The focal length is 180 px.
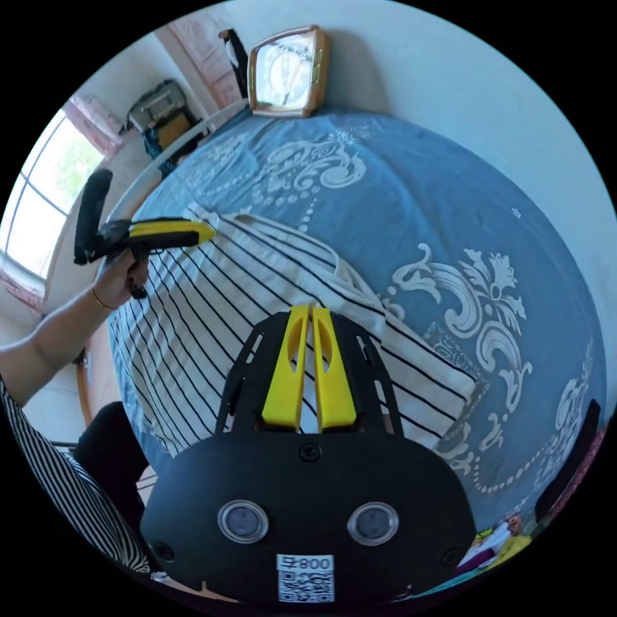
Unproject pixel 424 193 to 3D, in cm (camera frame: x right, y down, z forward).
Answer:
(20.3, -21.6, 24.0)

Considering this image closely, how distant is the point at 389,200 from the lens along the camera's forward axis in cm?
25.3

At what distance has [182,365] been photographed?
25.9cm

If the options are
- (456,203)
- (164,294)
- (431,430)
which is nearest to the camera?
(431,430)

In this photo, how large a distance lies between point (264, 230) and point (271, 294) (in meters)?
0.13

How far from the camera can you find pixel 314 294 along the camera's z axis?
0.761 feet

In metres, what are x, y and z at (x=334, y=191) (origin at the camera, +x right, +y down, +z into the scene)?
(0.042, -0.226, 0.283)

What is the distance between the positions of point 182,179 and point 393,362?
0.88 metres

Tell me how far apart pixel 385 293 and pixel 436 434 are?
20.0 cm

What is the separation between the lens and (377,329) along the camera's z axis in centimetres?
20.3

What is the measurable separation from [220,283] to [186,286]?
9.0 cm

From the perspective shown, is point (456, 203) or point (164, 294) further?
point (164, 294)

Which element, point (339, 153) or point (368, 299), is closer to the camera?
point (368, 299)

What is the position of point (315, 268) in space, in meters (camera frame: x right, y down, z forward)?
(0.006, -0.063, 0.238)

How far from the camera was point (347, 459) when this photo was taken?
43mm

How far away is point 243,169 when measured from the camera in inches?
14.60

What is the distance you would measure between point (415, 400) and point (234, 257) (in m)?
0.34

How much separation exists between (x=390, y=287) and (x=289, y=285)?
13.7cm

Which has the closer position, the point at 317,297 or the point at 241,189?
the point at 317,297

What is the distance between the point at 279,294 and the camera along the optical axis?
24.5 centimetres

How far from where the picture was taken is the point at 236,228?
0.30 m

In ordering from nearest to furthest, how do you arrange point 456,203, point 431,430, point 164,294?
1. point 431,430
2. point 456,203
3. point 164,294

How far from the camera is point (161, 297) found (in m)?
0.30
